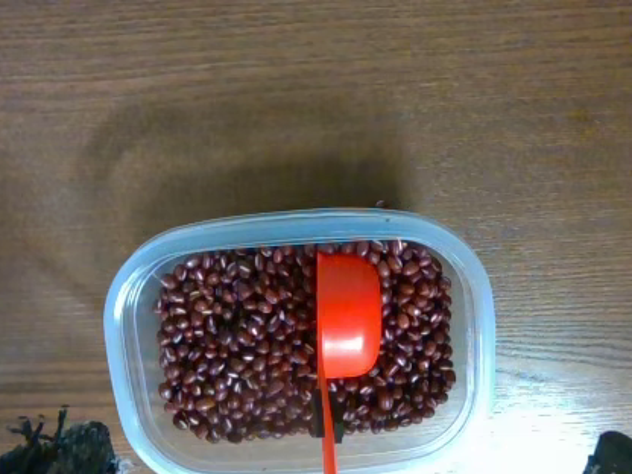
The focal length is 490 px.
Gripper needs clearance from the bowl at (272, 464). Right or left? right
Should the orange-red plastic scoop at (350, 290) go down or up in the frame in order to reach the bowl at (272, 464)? down
